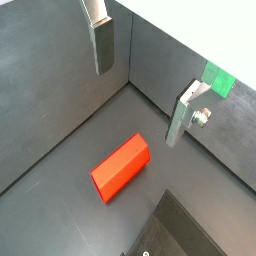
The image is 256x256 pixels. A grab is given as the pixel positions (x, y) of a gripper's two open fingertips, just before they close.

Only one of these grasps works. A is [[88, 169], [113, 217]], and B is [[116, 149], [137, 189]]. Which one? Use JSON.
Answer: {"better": "B", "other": "off_balance"}

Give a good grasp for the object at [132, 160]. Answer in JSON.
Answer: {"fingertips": [[108, 152], [140, 190]]}

